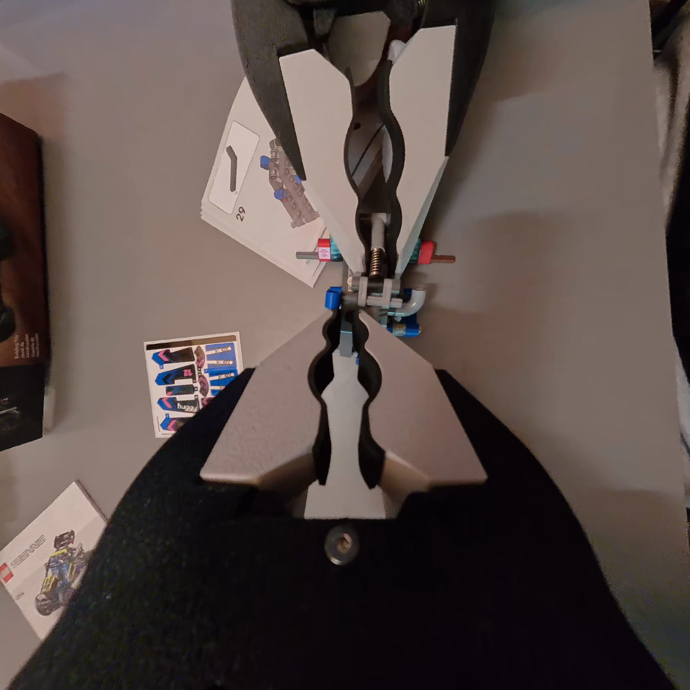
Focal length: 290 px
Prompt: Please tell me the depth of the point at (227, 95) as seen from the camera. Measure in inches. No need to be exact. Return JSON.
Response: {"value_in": 8}

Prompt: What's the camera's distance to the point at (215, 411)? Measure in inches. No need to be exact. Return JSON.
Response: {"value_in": 3}

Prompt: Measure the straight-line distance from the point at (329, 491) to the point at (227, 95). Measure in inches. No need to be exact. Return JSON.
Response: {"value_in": 12}

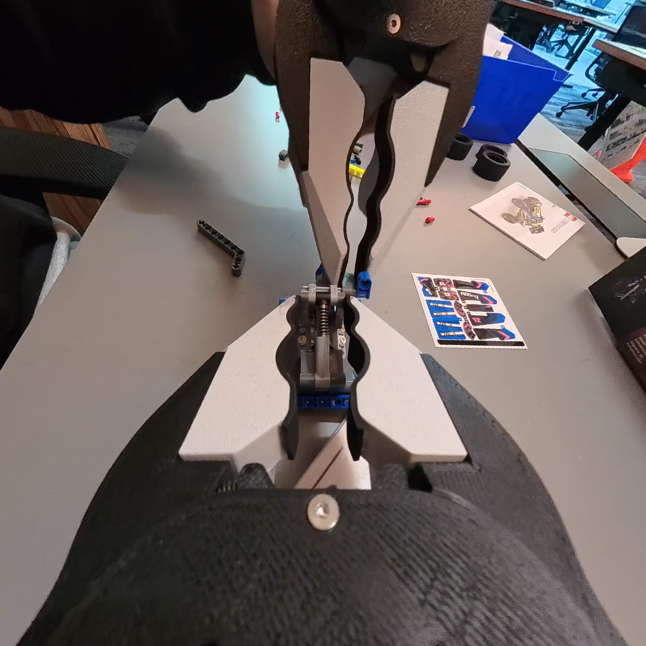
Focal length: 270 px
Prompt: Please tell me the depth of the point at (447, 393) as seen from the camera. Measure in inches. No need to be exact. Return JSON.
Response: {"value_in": 3}

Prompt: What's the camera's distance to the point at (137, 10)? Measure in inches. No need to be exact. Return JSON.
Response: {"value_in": 7}

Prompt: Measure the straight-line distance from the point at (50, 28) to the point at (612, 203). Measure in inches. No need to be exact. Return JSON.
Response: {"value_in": 27}

